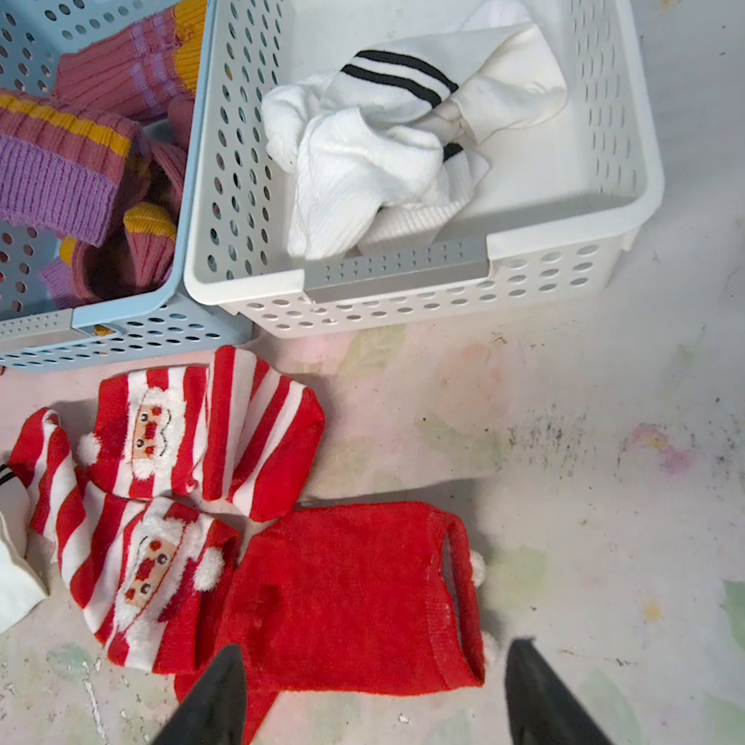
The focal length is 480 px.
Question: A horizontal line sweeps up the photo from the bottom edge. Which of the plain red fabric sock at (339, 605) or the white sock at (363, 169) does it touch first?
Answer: the plain red fabric sock

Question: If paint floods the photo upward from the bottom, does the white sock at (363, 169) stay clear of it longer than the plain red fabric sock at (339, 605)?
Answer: yes

